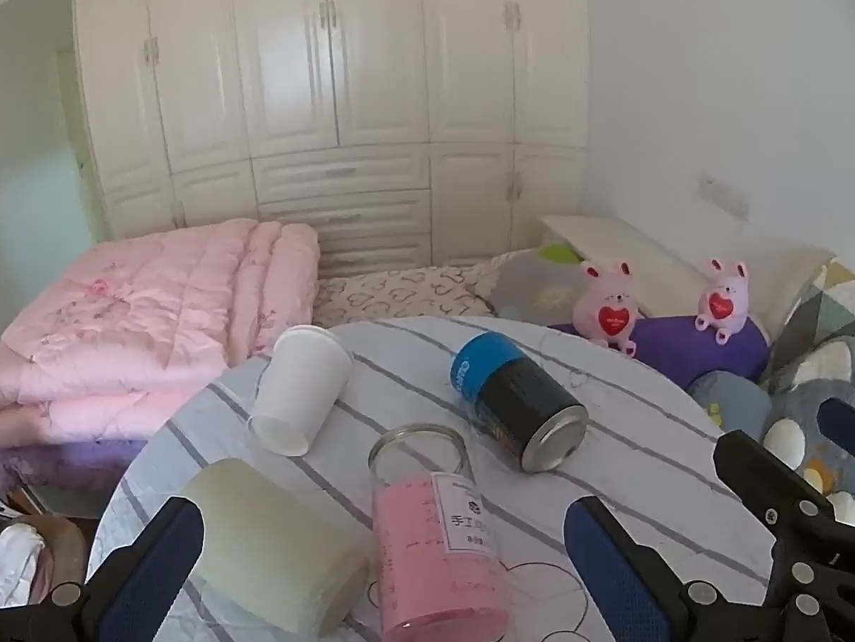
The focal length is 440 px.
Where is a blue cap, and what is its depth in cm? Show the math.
Position in the image: (490, 351)
Edge pixels: (454, 388), (509, 338)
Size in the image = sqrt((509 - 454)**2 + (388 - 338)**2) = 74 px
Actual size ~ 6.2 cm
Distance = focal length * actual size / size in the image = 440 * 6.2 / 74 = 36.9 cm
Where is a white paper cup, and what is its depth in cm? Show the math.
Position in the image: (309, 370)
Edge pixels: (274, 451), (324, 329)
Size in the image = sqrt((324 - 274)**2 + (451 - 329)**2) = 132 px
Actual size ~ 10.8 cm
Distance = focal length * actual size / size in the image = 440 * 10.8 / 132 = 36.0 cm
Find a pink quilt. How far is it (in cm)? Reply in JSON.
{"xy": [143, 319], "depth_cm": 91.1}
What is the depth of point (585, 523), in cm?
9.5
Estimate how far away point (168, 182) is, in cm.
173.1
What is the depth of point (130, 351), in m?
0.793
